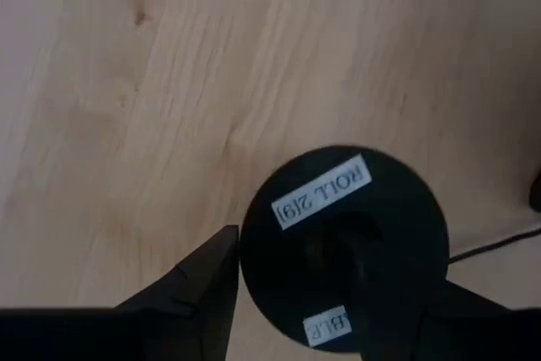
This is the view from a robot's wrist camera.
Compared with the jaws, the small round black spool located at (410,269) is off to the right.
